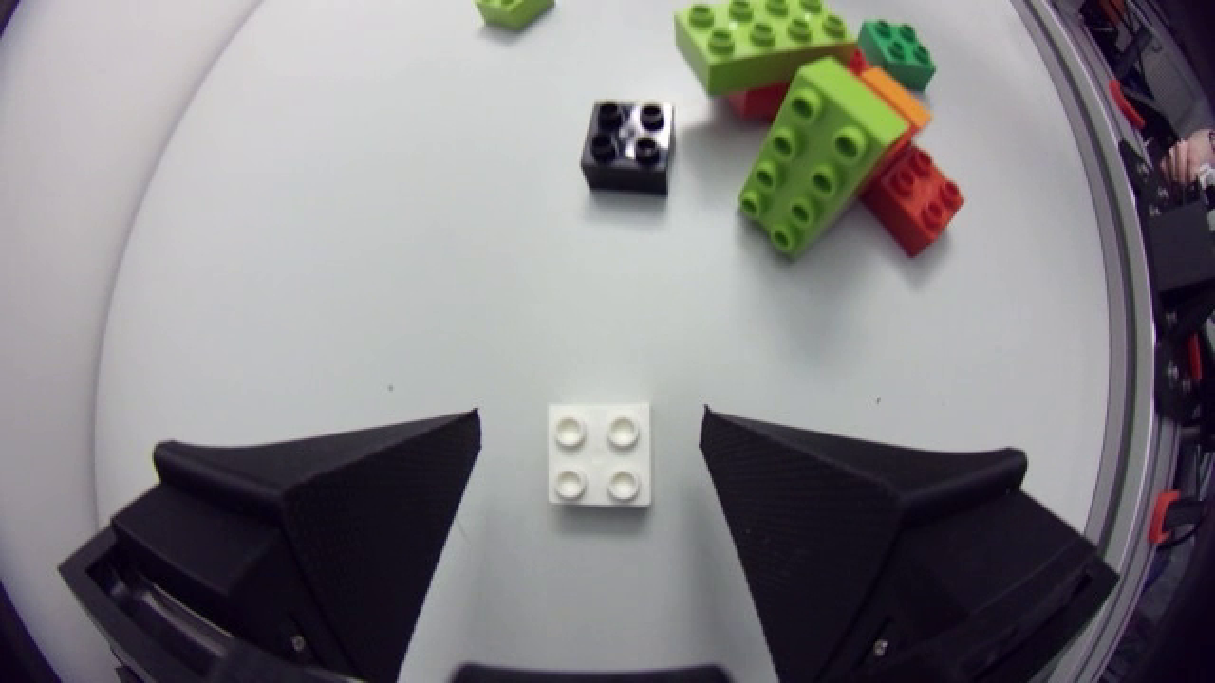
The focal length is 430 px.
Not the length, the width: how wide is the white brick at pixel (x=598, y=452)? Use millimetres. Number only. 31
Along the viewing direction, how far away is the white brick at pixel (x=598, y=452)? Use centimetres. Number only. 12.2
